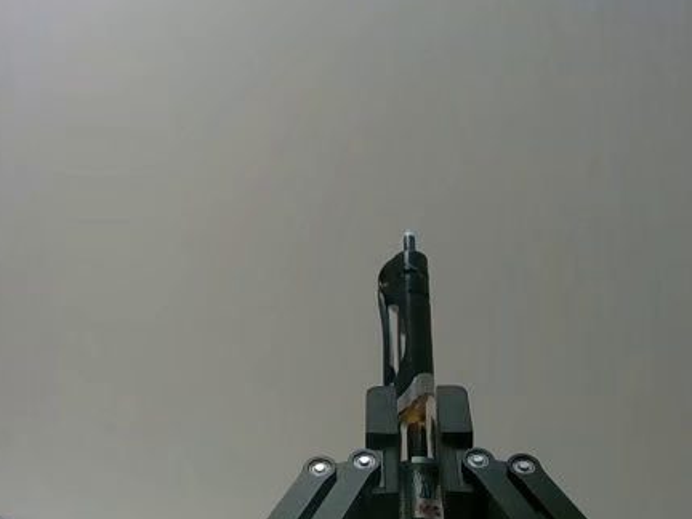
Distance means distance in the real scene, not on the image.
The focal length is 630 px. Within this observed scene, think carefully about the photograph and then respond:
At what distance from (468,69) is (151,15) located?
0.26 meters

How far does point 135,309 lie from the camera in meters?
0.51

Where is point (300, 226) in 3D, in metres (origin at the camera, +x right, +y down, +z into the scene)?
(-0.029, -0.021, 0.408)

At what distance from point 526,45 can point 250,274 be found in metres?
0.23

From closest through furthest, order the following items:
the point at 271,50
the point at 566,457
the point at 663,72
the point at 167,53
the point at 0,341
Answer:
the point at 663,72
the point at 566,457
the point at 271,50
the point at 167,53
the point at 0,341

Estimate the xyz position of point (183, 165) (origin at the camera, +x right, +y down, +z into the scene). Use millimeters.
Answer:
(-117, -68, 463)

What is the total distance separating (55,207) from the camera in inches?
21.83

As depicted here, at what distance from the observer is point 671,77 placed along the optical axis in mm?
280

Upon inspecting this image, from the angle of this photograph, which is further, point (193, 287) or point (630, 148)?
point (193, 287)

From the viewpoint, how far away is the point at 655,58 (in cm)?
28.4

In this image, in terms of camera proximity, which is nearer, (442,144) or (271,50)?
(442,144)

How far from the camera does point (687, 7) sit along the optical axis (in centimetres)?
27.5

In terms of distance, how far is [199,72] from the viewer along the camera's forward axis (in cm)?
44.6

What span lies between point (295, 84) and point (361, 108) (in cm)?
5.2

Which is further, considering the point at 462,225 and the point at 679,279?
the point at 462,225

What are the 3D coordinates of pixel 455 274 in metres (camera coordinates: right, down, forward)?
(0.061, 0.009, 0.350)

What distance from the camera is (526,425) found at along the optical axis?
1.094 feet

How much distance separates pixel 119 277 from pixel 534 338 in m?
0.34

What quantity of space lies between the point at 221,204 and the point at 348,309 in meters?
0.12

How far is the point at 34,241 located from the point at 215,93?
10.00 inches

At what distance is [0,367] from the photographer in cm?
62.6

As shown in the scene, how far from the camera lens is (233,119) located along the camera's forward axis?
0.43 m

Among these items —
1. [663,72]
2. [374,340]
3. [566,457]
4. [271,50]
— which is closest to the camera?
[663,72]
